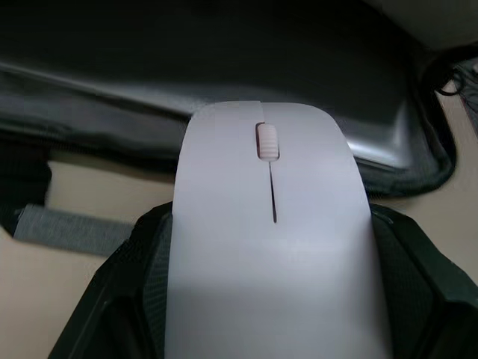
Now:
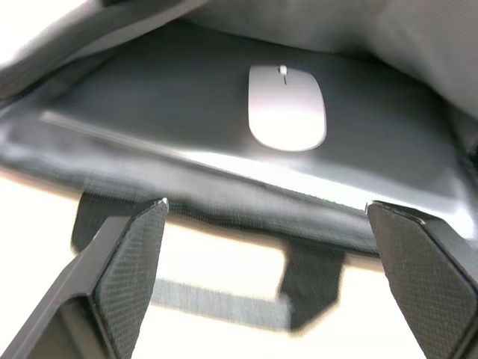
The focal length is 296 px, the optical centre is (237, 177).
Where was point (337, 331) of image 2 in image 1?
hidden
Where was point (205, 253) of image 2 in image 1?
hidden
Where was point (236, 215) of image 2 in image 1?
hidden
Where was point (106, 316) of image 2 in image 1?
on the gripper
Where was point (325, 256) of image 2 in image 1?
hidden
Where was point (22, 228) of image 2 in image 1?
out of view
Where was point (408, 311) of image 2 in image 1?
on the gripper
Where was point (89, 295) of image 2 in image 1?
on the gripper
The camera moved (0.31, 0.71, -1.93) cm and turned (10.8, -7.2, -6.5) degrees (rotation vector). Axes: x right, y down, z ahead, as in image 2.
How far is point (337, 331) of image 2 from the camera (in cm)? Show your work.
In image 1: hidden, so can't triangulate
Depth ≈ 13.7 cm
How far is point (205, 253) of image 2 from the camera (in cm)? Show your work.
In image 1: hidden, so can't triangulate
Depth ≈ 16.2 cm
